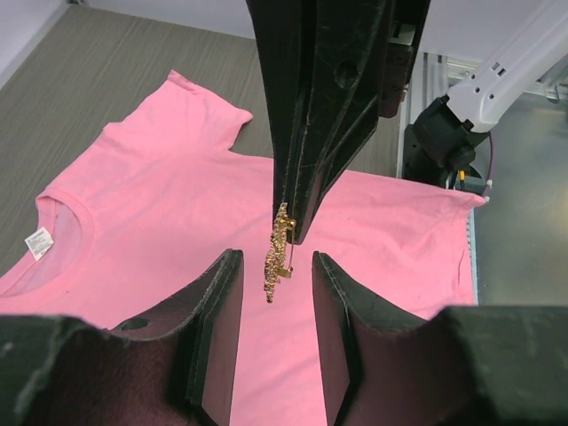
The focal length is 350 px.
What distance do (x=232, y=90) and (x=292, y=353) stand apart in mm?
460

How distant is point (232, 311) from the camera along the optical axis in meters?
0.115

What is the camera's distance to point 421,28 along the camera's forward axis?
0.145 metres

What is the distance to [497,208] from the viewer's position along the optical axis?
0.557m

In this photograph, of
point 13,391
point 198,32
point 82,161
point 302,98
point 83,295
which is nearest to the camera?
point 13,391

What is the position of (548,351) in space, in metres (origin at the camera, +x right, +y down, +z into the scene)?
(0.025, 0.013, 0.032)

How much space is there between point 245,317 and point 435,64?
2.045 feet

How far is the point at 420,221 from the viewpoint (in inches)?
20.75

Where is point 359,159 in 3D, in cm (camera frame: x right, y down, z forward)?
(12.6, -9.4, 58.7)

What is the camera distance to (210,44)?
69.0 centimetres

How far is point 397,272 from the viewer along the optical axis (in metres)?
0.492

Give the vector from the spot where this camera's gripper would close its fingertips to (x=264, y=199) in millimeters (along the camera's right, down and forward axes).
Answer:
(-27, -42, 383)

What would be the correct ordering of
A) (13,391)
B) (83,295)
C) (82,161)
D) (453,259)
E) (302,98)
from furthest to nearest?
(82,161), (453,259), (83,295), (302,98), (13,391)

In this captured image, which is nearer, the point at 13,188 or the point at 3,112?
the point at 13,188

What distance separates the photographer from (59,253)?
475 mm

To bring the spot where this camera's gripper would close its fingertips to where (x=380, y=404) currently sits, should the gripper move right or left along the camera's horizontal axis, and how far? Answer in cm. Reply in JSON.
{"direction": "right", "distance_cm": 2.0}

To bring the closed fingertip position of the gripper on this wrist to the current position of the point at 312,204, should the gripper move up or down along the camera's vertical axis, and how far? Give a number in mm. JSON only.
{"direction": "up", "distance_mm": 23}

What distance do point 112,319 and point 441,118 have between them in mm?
498

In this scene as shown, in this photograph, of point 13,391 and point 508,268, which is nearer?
point 13,391

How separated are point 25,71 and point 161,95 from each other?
0.259 meters

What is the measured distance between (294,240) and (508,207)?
53.2 cm

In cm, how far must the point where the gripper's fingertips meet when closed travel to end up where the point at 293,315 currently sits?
32.9

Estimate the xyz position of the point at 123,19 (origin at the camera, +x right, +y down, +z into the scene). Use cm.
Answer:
(-33.1, -40.1, 70.9)

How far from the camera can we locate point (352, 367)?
0.067 meters

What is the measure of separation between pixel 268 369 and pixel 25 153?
1.646 ft

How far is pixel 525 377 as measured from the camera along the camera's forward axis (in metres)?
0.031
